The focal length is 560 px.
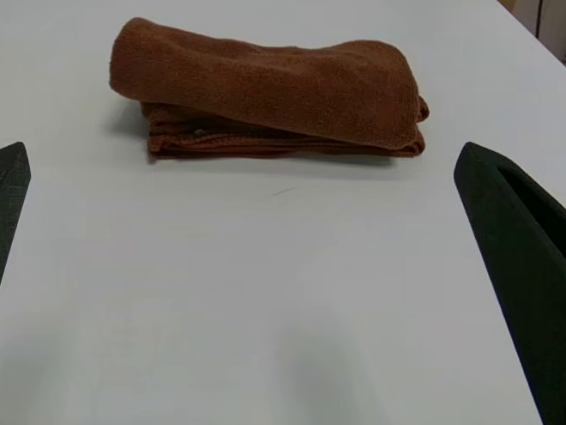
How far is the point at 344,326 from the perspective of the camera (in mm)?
239

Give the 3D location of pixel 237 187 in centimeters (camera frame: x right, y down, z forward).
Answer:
(-2.5, -1.3, 29.5)

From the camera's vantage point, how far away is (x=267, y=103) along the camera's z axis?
0.944ft

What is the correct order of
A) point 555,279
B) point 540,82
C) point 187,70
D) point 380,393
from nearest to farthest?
point 555,279 → point 380,393 → point 187,70 → point 540,82

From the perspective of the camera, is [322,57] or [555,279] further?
[322,57]

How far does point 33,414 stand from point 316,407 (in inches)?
4.09

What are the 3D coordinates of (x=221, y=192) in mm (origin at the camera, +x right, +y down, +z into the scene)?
(-33, -10, 290)

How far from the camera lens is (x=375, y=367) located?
8.95 inches

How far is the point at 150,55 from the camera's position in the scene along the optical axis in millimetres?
280

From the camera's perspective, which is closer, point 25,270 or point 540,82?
point 25,270

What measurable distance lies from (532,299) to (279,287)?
14.7cm

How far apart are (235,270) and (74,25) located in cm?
28.6

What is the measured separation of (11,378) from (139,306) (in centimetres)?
5.8

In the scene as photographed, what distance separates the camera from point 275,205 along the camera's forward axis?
0.288 m

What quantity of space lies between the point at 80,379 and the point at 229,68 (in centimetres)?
16.7

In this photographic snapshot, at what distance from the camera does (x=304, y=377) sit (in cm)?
21.9

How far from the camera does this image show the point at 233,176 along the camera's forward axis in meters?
0.301

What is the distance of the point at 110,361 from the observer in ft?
0.697

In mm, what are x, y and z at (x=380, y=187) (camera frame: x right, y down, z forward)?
(50, -14, 306)

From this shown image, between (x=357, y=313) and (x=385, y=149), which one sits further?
(x=385, y=149)

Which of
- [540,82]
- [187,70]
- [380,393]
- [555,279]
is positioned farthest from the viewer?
[540,82]

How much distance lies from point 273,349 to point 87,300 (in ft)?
0.267

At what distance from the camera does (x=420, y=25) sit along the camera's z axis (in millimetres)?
460
